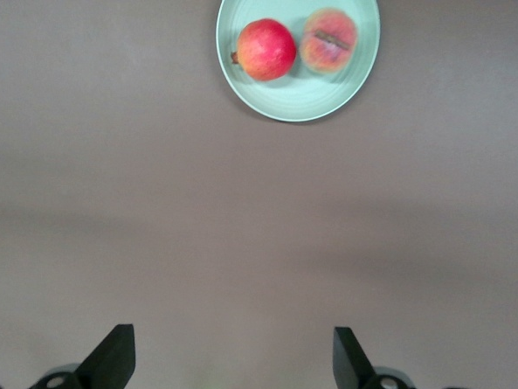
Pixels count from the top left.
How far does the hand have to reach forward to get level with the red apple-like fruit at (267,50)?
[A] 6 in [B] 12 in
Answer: [B] 12 in
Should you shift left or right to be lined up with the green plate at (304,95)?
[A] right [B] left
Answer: [A] right
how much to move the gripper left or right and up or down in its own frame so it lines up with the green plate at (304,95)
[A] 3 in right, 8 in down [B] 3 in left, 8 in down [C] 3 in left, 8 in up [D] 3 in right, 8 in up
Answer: [D] 3 in right, 8 in up
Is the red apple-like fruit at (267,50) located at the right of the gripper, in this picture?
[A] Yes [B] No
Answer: [A] Yes
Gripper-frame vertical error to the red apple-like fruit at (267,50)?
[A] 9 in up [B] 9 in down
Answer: [A] 9 in up
